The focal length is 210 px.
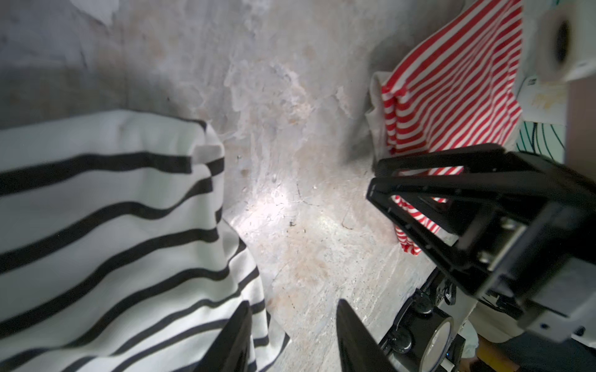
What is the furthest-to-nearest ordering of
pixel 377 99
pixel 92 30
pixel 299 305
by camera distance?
pixel 299 305
pixel 377 99
pixel 92 30

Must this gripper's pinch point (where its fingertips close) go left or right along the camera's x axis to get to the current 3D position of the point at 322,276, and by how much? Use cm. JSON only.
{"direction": "right", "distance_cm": 2.5}

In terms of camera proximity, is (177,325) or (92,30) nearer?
(92,30)

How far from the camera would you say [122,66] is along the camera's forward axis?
0.076m

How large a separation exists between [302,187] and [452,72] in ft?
0.501

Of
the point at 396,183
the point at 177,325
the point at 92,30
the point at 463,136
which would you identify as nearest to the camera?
the point at 92,30

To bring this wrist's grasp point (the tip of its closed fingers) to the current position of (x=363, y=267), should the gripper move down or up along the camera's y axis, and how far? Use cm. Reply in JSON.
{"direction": "down", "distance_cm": 2.3}

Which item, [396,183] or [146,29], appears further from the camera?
[396,183]

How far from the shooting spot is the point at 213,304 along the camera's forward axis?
103 mm

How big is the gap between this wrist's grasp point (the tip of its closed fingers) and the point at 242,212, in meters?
0.055

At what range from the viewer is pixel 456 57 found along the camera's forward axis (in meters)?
0.164

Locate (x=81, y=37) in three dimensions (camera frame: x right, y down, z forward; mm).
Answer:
(-70, -47, 69)

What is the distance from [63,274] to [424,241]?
0.165 meters

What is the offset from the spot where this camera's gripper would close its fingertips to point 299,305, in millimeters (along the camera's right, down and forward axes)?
(5, 38, 78)

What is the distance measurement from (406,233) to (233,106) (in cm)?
12.4

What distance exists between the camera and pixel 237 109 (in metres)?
0.102

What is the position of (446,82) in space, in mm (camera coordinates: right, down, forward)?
(124, -81, 169)

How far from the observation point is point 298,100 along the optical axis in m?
0.119

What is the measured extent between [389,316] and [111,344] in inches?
12.49

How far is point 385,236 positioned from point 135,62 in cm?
23.0

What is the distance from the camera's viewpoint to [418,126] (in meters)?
0.160

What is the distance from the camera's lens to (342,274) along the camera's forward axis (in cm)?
19.4

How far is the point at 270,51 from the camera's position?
10.3cm

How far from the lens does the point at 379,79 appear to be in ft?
0.474

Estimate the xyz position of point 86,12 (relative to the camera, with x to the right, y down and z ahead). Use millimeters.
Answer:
(-67, -54, 68)
